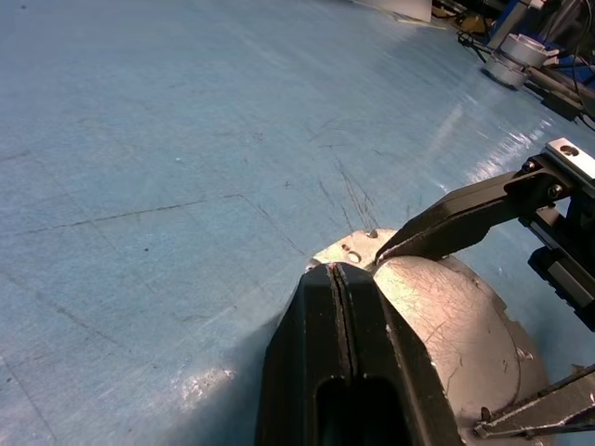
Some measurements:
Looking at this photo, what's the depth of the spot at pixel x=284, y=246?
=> 17.1 centimeters
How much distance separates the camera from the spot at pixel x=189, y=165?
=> 18.3 centimeters
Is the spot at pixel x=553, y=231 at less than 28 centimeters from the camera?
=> Yes
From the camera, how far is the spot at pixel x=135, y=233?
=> 14.3 centimeters
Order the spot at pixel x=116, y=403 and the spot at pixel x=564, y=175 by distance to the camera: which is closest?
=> The spot at pixel x=116, y=403
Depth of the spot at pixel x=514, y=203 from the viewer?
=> 13.6 centimeters
